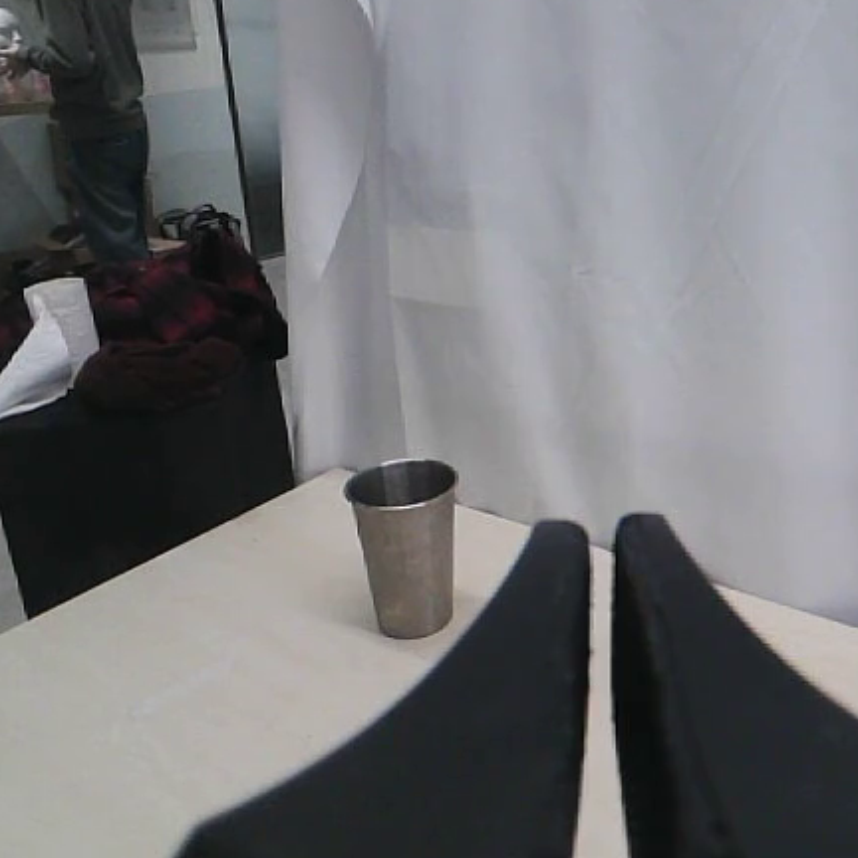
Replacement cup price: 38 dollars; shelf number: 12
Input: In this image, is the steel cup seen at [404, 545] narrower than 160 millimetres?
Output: Yes.
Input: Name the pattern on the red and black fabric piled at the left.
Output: Plaid
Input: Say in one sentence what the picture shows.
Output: The picture shows a gripper's view of a single metal cup on a light tabletop in front of a white curtain.
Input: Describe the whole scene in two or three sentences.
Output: A metal cup stands on a pale wooden table, with the two dark fingers of a gripper reaching in from the bottom. A white curtain hangs behind the table. At the left, dark and red fabric is piled on a black surface, and a person in jeans stands in the background.
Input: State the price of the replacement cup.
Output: 38 dollars
